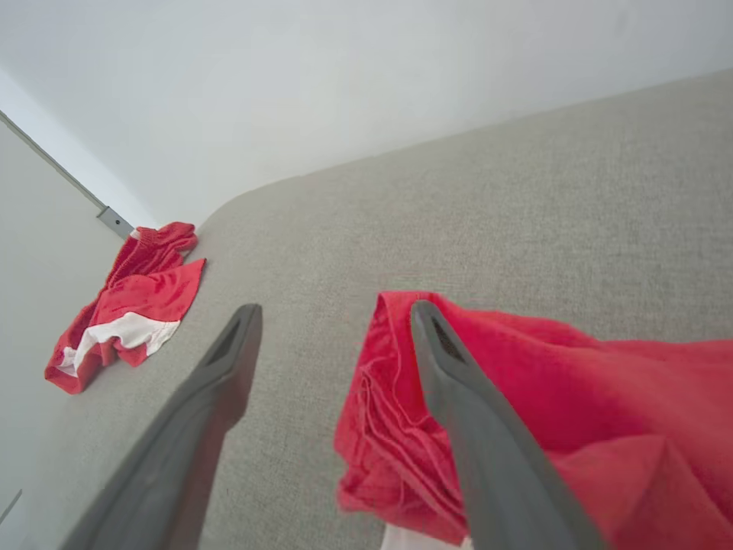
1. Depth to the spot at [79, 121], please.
Roughly 881 mm.
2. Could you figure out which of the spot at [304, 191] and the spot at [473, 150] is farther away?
The spot at [304, 191].
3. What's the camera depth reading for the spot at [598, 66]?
Roughly 425 mm.
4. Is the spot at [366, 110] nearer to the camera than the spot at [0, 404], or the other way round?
The spot at [366, 110].
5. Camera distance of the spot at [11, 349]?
Roughly 845 mm.
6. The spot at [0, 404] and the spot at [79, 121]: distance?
Roughly 717 mm.
